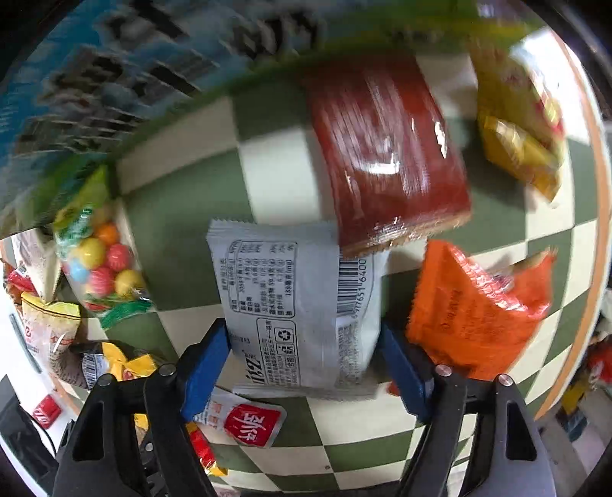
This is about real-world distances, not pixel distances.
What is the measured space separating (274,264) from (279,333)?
0.029 meters

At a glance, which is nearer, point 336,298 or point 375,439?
point 336,298

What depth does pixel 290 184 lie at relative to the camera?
3.58 inches

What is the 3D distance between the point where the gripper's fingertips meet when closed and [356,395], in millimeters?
49

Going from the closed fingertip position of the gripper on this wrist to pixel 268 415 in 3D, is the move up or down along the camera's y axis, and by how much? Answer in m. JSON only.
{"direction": "down", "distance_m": 0.059}

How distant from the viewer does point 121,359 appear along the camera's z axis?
0.115 meters

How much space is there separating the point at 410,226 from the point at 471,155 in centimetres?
5.0

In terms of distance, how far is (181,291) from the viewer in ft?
0.350

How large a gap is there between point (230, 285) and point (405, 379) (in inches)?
3.05

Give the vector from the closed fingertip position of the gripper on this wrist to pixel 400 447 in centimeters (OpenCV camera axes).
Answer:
(7.3, 11.1, 0.1)

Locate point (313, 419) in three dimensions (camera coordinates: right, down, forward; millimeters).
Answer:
(4, 98, 120)

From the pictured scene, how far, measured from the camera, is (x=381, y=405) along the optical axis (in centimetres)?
11.5

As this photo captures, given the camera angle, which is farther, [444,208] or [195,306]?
[195,306]

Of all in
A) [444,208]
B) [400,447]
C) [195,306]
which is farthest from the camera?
[400,447]

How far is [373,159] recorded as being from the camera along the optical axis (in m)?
0.077

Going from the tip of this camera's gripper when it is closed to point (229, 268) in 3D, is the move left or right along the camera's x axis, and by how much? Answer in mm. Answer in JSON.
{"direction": "left", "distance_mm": 31}

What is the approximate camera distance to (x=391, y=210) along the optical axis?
8.0 cm

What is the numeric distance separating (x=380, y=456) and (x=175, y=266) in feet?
0.662

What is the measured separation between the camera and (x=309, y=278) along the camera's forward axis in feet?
0.284

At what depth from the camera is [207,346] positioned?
85mm

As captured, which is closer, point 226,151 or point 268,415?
point 226,151

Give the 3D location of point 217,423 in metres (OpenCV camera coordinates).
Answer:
(-0.059, 0.110, 0.122)

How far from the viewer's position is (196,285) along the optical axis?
0.105 metres

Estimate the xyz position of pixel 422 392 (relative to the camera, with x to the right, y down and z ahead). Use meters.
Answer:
(0.038, 0.044, 0.062)

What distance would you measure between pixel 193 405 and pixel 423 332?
0.089 metres

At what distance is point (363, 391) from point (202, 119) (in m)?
0.155

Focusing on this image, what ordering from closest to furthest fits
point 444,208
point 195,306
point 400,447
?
point 444,208 → point 195,306 → point 400,447
